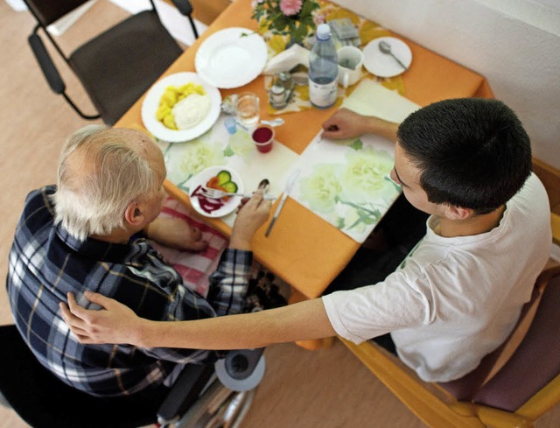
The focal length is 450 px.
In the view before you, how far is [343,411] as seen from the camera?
1.89 meters

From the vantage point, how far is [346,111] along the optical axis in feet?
4.64

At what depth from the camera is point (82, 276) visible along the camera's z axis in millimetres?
1072

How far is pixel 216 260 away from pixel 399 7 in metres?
1.08

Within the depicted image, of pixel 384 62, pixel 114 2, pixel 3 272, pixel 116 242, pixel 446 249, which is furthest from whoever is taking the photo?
pixel 114 2

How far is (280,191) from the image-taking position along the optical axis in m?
1.39

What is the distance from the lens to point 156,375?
51.3 inches

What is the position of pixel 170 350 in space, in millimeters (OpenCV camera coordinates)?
(-278, 346, 1133)

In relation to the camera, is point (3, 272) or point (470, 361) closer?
point (470, 361)

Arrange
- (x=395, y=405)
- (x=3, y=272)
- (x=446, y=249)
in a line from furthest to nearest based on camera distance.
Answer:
(x=3, y=272) → (x=395, y=405) → (x=446, y=249)

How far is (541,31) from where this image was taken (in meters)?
1.37

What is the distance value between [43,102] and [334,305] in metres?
2.54

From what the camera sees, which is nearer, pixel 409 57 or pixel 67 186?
pixel 67 186

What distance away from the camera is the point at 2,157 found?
8.68 ft

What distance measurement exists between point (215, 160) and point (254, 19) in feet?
2.02

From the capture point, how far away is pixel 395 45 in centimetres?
158

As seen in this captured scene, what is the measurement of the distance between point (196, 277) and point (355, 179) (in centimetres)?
61

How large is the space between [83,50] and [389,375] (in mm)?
1957

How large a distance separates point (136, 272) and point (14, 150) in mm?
2028

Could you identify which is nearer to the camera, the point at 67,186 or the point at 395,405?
the point at 67,186

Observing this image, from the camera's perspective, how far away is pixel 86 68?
81.1 inches

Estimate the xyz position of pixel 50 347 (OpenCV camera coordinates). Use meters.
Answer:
(-0.58, 0.34, 1.13)

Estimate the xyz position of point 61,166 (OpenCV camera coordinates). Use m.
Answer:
(-0.55, -0.12, 1.12)
